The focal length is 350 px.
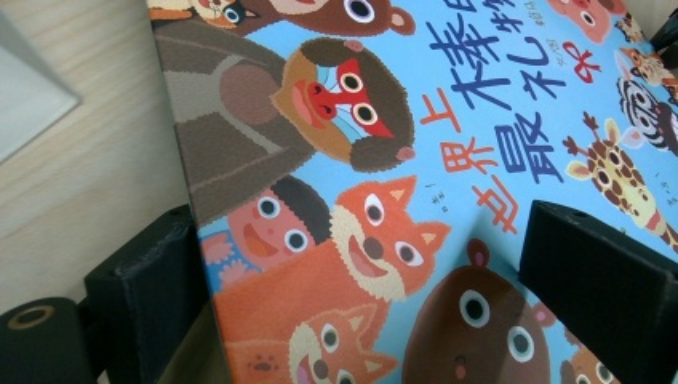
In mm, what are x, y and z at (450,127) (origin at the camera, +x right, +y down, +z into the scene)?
(33, -19, 104)

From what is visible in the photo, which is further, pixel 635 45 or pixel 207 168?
pixel 635 45

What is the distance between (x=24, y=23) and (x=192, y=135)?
0.288 ft

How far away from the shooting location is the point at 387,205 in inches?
3.32

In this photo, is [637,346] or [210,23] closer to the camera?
[637,346]

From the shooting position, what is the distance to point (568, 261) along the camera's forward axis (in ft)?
0.247

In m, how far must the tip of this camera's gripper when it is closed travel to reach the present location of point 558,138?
0.082

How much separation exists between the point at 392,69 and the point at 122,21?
97 mm

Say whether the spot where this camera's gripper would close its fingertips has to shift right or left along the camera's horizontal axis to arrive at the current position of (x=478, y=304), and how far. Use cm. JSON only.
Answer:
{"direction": "right", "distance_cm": 2.4}

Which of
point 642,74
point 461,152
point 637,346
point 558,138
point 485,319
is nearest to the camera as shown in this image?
point 637,346

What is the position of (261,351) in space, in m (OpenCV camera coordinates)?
(-0.014, 0.029, 0.063)

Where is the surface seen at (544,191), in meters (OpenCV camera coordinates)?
(0.064, 0.000, 0.107)

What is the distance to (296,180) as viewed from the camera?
0.078 m

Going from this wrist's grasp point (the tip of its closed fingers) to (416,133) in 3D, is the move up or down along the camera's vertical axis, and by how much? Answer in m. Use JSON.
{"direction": "up", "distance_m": 0.024}

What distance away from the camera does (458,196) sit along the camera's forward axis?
94 mm

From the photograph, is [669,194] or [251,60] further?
[669,194]

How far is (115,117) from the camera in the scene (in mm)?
110

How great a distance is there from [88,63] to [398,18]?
0.102 meters

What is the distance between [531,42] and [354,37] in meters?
0.097

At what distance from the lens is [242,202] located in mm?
72

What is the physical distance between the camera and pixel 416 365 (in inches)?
2.87

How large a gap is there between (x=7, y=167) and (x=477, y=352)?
13.1 cm

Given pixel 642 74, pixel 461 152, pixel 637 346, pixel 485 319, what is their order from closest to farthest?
pixel 637 346 → pixel 485 319 → pixel 461 152 → pixel 642 74

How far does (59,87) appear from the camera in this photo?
0.107m

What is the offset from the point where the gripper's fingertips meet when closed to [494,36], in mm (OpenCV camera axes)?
(55, -72, 29)

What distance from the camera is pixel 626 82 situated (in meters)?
0.169
